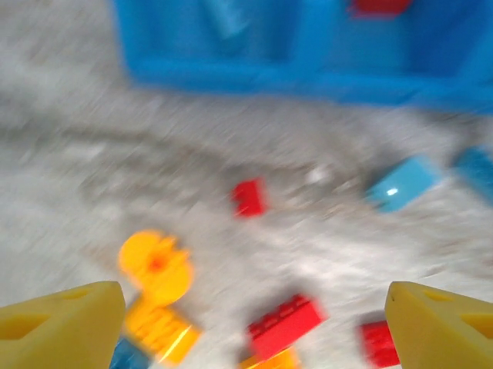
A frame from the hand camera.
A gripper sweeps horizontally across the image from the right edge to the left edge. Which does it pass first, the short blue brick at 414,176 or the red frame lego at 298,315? the short blue brick
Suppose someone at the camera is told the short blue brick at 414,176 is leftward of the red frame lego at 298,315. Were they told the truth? no
